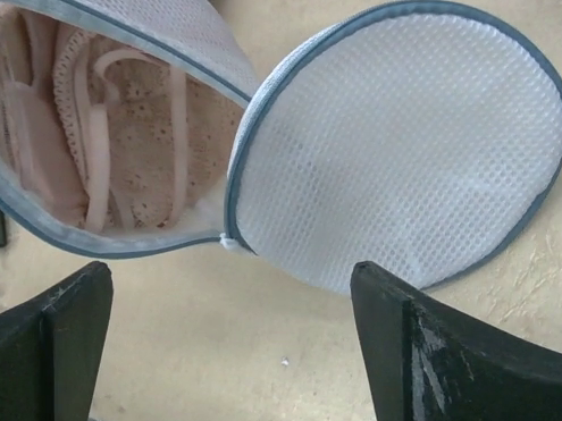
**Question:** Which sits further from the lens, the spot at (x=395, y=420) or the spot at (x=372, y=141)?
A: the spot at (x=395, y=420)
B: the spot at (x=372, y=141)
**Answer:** B

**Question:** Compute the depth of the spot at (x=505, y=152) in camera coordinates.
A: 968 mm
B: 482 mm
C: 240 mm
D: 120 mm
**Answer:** C

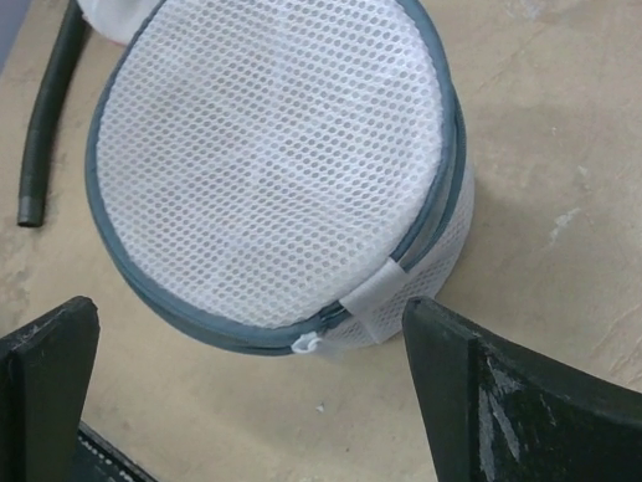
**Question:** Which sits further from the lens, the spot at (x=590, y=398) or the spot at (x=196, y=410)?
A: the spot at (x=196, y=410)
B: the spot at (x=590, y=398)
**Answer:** A

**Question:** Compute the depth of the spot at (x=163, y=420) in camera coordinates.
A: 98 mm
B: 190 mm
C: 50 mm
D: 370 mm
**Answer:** D

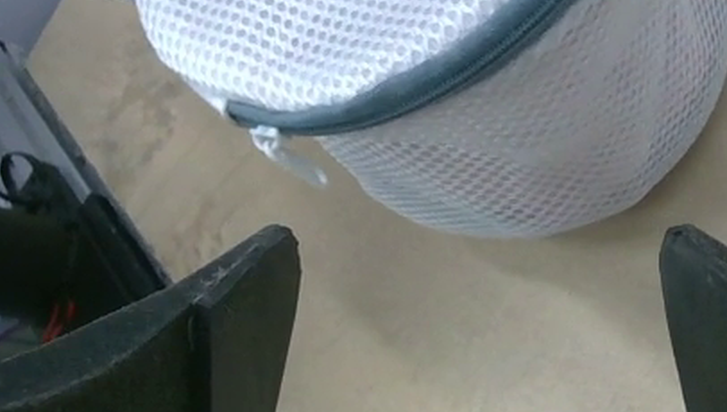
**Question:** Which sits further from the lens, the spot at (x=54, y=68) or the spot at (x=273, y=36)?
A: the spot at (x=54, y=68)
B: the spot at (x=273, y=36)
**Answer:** A

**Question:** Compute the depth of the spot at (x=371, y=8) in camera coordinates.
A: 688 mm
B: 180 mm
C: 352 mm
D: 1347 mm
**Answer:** B

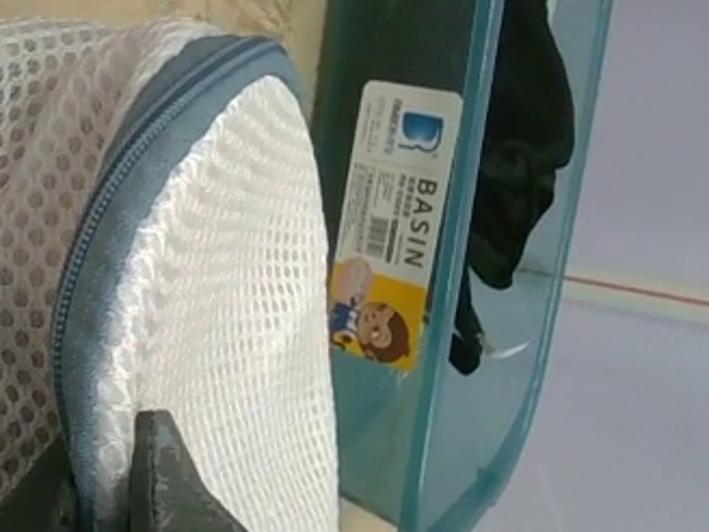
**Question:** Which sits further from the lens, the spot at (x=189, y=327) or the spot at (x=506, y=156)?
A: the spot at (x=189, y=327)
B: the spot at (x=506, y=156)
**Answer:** B

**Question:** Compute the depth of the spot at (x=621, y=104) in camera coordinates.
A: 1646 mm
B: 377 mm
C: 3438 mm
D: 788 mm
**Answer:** D

